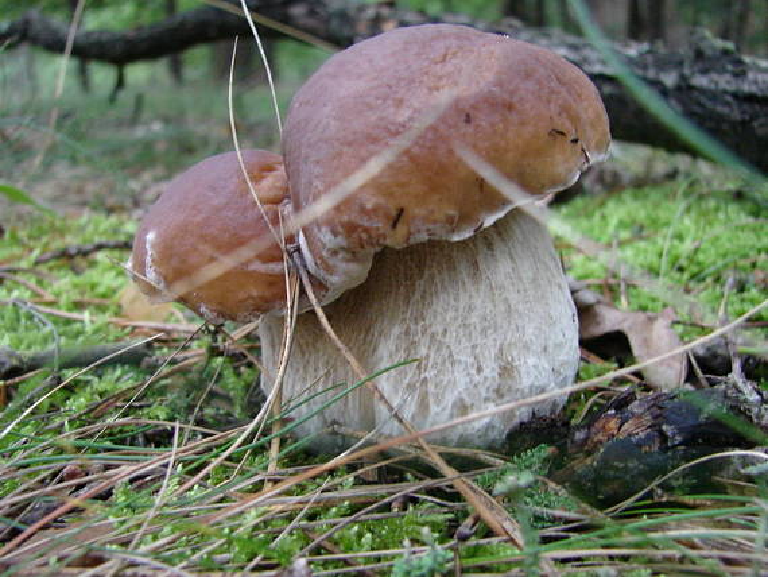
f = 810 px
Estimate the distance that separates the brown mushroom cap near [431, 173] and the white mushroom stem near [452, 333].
5.0 centimeters.
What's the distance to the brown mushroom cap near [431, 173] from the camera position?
17.9 centimeters.
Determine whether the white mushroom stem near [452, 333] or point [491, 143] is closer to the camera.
Point [491, 143].
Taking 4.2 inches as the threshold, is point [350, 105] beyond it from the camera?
Yes.
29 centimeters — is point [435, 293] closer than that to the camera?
Yes.
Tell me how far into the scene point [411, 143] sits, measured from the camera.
17.9 centimeters.
